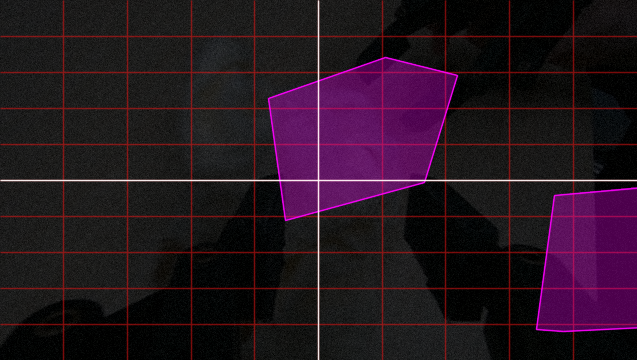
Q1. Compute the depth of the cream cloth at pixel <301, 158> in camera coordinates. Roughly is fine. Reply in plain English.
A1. Maybe 141 mm.

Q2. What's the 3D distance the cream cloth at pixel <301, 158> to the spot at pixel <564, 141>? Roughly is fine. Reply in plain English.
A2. Looks like 228 mm.

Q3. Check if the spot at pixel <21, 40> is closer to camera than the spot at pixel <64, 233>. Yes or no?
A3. No.

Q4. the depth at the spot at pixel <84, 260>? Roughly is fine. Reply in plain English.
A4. Maybe 161 mm.

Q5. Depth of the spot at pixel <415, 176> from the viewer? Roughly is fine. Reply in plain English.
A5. 99 mm, roughly.

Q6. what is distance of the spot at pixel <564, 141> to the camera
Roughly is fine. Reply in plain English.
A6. Roughly 251 mm from the viewpoint.

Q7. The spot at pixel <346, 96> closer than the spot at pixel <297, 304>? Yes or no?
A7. No.

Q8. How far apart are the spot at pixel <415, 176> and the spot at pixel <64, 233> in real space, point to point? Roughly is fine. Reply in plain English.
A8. Around 176 mm, point to point.

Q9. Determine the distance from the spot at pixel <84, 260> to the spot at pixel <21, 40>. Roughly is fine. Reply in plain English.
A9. approx 190 mm

